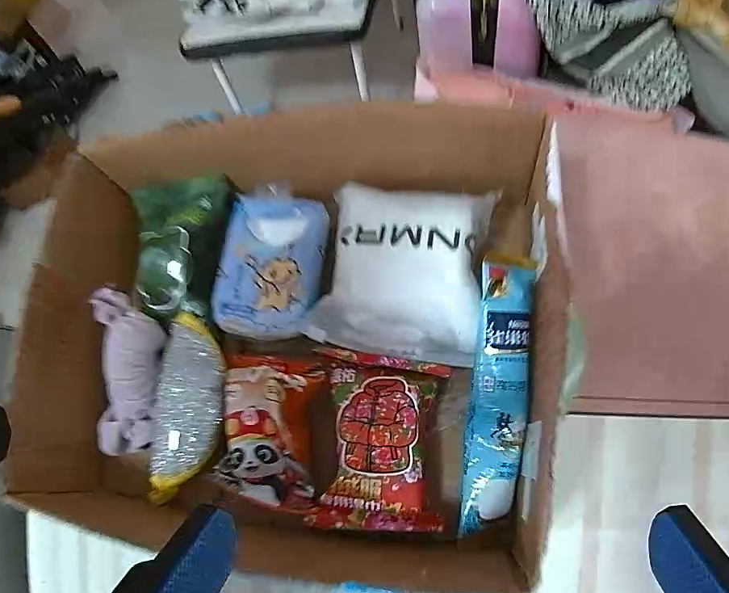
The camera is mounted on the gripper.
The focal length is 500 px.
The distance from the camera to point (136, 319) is 12 in.
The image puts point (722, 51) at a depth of 25 in.
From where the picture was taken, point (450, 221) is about 11 in away.
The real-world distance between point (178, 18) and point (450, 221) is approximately 75 in.
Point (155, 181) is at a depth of 14 in.
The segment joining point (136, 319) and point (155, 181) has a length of 4 in.
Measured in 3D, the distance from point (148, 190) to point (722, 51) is 36 in.
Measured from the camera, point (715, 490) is 10 in away.
